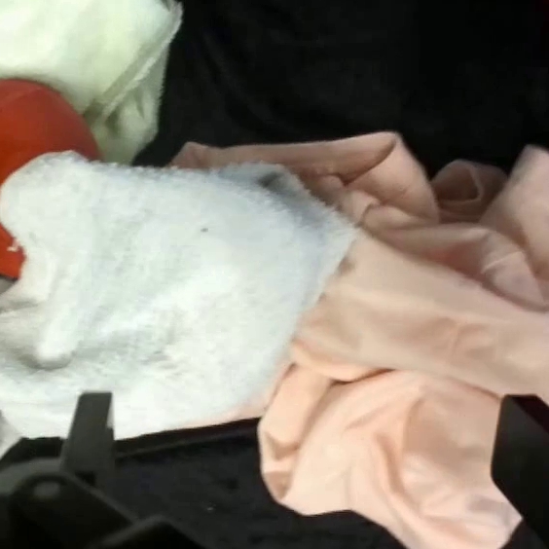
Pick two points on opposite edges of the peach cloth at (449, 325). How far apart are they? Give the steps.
Physical span ~ 19.8 cm
Edges: (395, 135), (509, 535)
Span in pixels = sqrt((509 - 395)**2 + (535 - 135)**2) = 416 px
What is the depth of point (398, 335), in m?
0.296
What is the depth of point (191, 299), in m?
0.293
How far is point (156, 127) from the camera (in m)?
0.346
